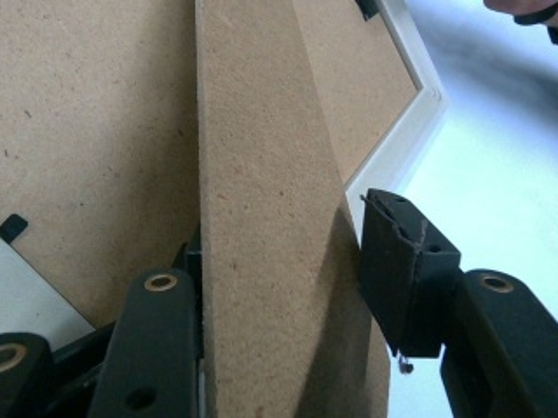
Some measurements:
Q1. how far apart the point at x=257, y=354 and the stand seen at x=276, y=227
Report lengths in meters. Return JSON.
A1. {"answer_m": 0.030}

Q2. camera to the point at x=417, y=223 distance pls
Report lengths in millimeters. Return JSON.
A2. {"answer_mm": 87}

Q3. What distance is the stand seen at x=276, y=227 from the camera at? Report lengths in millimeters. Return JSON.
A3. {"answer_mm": 91}

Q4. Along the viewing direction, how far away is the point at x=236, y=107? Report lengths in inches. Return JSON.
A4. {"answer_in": 4.1}

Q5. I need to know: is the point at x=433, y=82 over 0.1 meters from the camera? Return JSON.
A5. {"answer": true}

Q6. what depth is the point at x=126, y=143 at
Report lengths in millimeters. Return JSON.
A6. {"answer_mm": 146}

